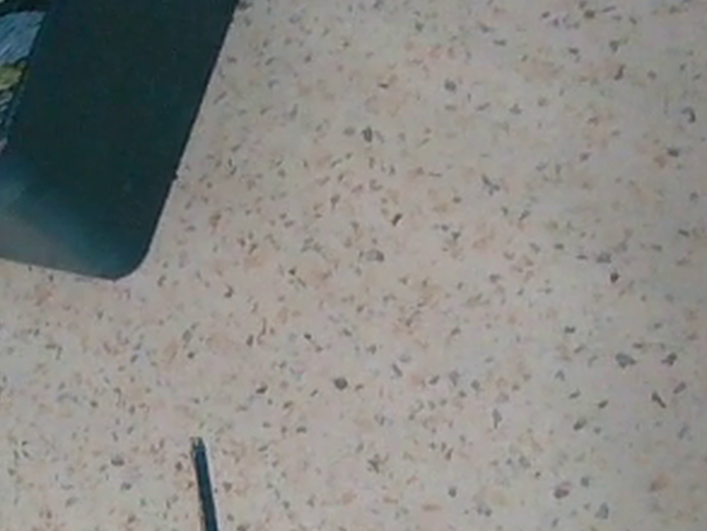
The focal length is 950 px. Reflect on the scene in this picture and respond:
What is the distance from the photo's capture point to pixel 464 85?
276 mm

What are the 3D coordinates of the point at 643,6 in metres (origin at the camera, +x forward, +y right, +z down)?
(0.266, 0.076, -0.068)

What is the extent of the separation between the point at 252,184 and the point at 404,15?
0.222 ft

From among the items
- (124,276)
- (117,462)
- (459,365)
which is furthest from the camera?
(124,276)

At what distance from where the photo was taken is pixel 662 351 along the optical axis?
230 mm

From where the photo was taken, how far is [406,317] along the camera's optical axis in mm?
255

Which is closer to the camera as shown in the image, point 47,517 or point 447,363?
point 447,363

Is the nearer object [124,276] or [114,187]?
[114,187]

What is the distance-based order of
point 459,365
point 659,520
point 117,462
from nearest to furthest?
point 659,520, point 459,365, point 117,462

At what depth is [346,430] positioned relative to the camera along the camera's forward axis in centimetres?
24.8

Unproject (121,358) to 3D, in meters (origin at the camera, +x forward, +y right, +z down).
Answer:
(0.280, -0.070, 0.028)

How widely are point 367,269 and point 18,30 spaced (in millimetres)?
112

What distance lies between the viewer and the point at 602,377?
23.2cm

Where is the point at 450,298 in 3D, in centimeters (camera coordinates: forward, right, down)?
(25.3, 2.5, 0.9)

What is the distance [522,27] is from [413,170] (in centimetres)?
5.0

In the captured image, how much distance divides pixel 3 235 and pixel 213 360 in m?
0.072

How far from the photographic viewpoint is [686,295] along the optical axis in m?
0.234

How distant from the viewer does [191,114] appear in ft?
0.991

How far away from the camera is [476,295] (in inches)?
9.87

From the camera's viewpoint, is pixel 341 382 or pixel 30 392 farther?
pixel 30 392

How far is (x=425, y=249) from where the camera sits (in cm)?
26.0

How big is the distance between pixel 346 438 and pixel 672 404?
0.258 ft

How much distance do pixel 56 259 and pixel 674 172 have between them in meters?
0.174
